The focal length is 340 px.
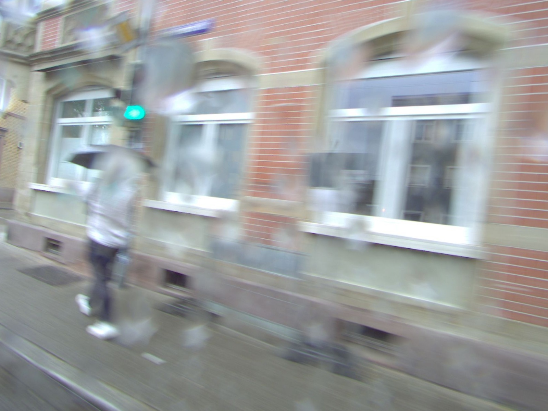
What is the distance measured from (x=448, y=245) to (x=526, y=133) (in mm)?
1139

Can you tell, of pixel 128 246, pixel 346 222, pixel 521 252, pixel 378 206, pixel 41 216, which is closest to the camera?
pixel 521 252

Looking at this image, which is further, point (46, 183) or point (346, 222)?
point (46, 183)

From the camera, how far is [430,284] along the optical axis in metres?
3.38

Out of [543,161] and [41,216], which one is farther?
[41,216]

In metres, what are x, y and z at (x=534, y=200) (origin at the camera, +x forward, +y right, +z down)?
(2.98, 2.23, -0.04)

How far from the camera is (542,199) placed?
2975 millimetres

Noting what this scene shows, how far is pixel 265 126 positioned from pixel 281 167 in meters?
0.58

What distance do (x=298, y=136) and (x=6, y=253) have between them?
595cm

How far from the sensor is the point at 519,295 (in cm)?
297

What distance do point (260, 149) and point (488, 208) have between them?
2.53 meters

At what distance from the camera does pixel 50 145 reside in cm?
688

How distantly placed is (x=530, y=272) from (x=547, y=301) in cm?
26

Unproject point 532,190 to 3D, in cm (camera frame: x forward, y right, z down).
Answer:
(299, 222, -12)

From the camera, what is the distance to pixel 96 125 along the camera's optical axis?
248 inches

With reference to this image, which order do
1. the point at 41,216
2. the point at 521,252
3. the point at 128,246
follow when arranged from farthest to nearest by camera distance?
the point at 41,216 > the point at 128,246 > the point at 521,252

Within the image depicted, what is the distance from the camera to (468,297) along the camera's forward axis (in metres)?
3.14

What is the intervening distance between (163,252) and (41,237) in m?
3.05

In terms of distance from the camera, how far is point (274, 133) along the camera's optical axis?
4221 millimetres

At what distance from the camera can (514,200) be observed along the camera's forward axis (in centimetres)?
306

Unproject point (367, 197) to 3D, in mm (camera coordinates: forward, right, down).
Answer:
(4617, 1262, -100)

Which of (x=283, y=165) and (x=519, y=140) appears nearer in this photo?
(x=519, y=140)

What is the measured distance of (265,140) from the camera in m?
4.32
